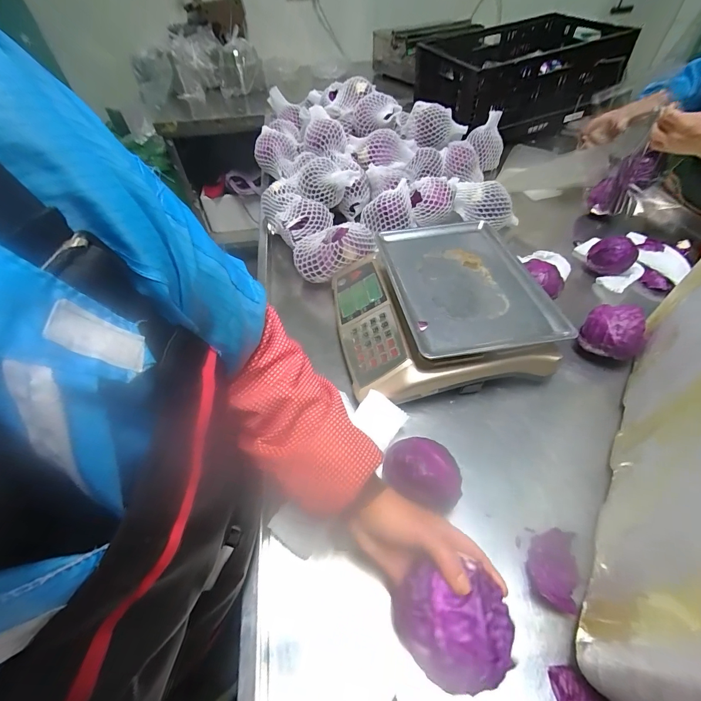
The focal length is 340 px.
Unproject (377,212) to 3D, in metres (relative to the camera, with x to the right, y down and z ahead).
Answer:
(0.064, -0.323, 0.800)

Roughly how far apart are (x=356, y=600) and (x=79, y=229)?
475 millimetres

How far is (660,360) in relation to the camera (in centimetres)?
47.2

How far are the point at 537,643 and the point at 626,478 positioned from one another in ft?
0.72

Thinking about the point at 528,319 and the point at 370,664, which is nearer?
the point at 370,664

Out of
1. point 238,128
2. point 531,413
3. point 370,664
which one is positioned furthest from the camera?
point 238,128

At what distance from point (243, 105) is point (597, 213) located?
4.956ft

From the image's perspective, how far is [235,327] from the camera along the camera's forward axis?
288mm

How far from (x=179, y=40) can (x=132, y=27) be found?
210 millimetres

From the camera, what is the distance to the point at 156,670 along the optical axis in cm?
21.6

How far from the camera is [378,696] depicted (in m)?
0.37

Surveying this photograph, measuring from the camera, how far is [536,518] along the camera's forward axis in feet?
1.49

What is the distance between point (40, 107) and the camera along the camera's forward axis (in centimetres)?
15.0

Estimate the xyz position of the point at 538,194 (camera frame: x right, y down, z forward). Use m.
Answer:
(0.525, -0.438, 0.956)

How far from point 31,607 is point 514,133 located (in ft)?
4.73

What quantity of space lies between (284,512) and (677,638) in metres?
0.37

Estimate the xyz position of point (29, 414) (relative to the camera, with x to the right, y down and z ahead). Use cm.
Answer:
(-13.2, 2.7, 14.1)

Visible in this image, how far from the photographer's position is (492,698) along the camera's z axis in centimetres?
35.9

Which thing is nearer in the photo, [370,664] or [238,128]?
[370,664]

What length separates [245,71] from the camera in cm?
149.1

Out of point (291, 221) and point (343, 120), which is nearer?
point (291, 221)

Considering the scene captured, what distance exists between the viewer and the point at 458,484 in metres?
0.43

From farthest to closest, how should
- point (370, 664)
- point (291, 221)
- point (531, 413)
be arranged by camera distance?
point (291, 221) → point (531, 413) → point (370, 664)
